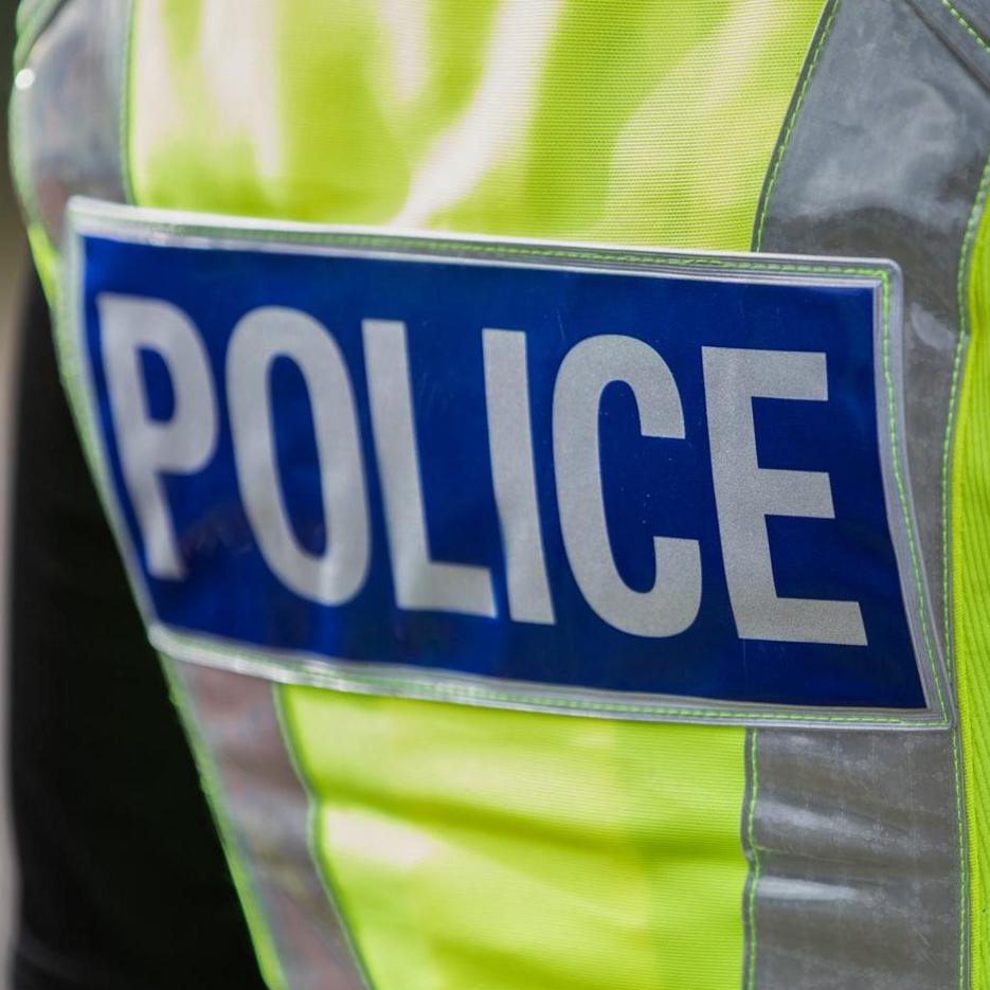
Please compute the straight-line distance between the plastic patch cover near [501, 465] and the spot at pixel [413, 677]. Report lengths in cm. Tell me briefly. Straight line: 7.2 cm.
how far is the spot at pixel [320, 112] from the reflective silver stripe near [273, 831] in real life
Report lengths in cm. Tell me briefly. ~20.6 cm
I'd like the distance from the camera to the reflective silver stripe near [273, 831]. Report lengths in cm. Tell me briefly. Roughly 83.9 cm from the viewpoint.
